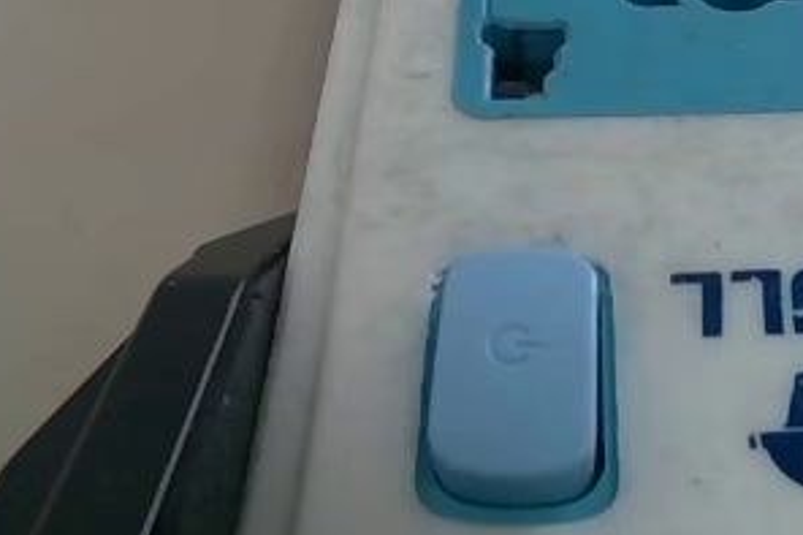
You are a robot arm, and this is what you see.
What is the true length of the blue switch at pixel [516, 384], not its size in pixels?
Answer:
approx. 1.8 cm
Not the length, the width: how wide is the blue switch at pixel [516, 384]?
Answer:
approx. 1.2 cm
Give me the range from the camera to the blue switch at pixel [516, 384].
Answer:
approx. 6.8 cm
